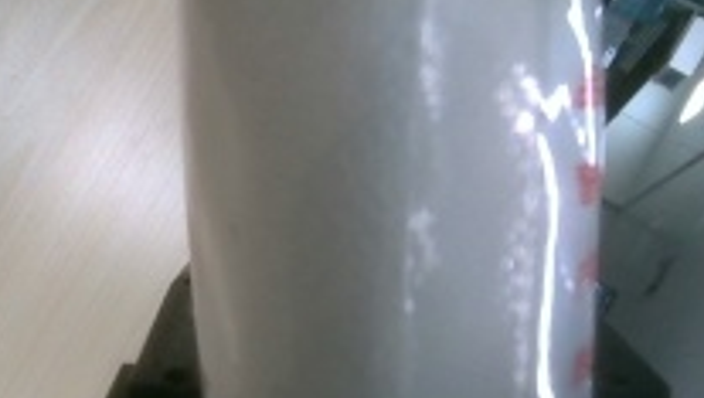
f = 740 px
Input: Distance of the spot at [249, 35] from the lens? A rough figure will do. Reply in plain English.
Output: The spot at [249, 35] sits 6 centimetres from the camera.
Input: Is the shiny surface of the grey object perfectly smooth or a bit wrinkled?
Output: A bit wrinkled
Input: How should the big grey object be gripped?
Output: Grip it gently but securely from both sides, as its glossy surface may be slippery.
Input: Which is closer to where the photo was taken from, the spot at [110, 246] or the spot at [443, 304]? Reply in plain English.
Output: Of the two, the spot at [110, 246] and the spot at [443, 304], the one nearest the camera is the spot at [443, 304].
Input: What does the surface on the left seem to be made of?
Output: It looks like pale wood or a wood-effect laminate.
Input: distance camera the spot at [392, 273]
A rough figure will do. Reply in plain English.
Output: The z-distance from the camera to the spot at [392, 273] is 6 centimetres.
